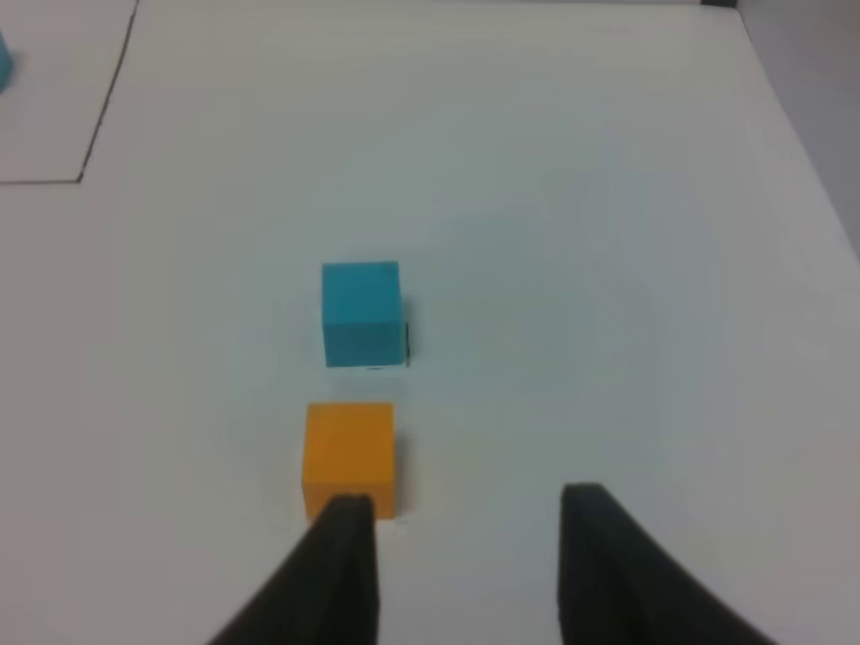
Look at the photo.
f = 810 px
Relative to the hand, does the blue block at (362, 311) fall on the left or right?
left

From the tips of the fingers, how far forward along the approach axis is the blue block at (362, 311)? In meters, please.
about 0.277 meters

